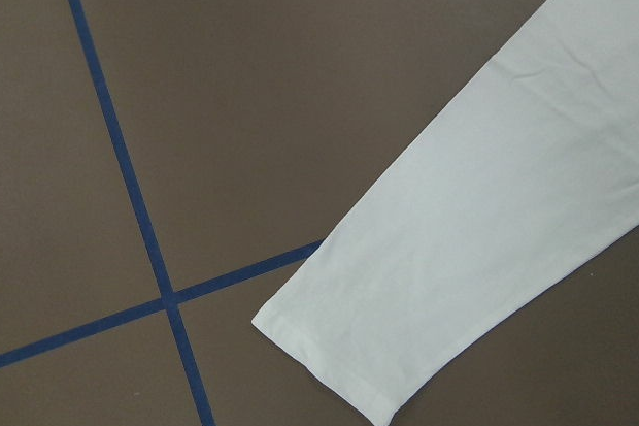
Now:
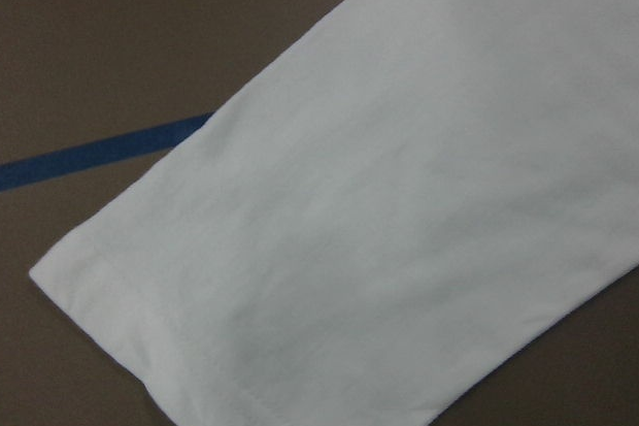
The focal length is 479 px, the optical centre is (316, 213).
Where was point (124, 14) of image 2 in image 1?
[275, 194]
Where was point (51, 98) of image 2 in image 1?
[247, 240]
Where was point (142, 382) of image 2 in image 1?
[305, 366]
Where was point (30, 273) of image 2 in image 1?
[252, 322]
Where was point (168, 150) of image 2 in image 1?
[304, 261]
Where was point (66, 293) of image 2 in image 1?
[268, 330]
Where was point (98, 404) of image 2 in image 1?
[288, 376]
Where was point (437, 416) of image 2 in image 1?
[433, 375]
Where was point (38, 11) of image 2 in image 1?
[235, 196]
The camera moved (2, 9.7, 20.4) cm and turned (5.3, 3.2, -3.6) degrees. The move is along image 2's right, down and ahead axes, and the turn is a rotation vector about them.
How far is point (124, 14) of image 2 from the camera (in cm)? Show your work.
Same point in image 1: (275, 194)
Lens distortion: small
Without the rotation = (275, 194) rotated by (-5.3, -3.2, 3.6) degrees = (248, 235)
Parallax in y = 235 − 14 = 221 px
Pixels from centre = 235 − 213 = 22 px
Depth = (focal length × move down − pixels from centre × move ahead) / parallax = (479 × 9.7 − 22 × 20.4) / 221 = (4646.3 − 448.8) / 221 = 4197.5 / 221 = 19.0 cm
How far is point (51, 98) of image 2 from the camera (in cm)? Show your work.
Same point in image 1: (247, 240)
Lens distortion: small
Without the rotation = (247, 240) rotated by (-5.3, -3.2, 3.6) degrees = (216, 280)
Parallax in y = 280 − 98 = 182 px
Pixels from centre = 280 − 213 = 67 px
Depth = (focal length × move down − pixels from centre × move ahead) / parallax = (479 × 9.7 − 67 × 20.4) / 182 = (4646.3 − 1366.8) / 182 = 3279.5 / 182 = 18.0 cm
